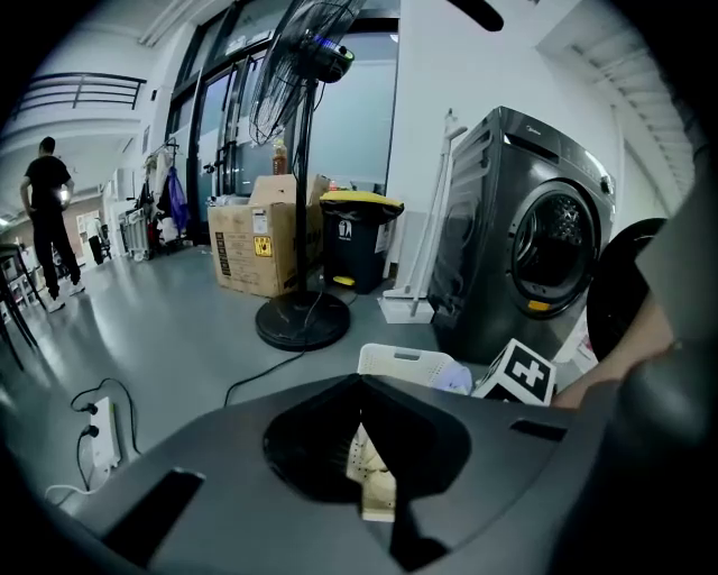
sensor-to-spot at (447, 197) distance ... 0.769 metres
the spot at (214, 251) or the spot at (294, 200) in front ... The spot at (214, 251)
viewer distance to the spot at (407, 149) ... 0.866 metres
estimated depth of the spot at (389, 247) ... 1.172 metres
3D dist the spot at (294, 200) to the spot at (214, 251) ... 0.566 metres
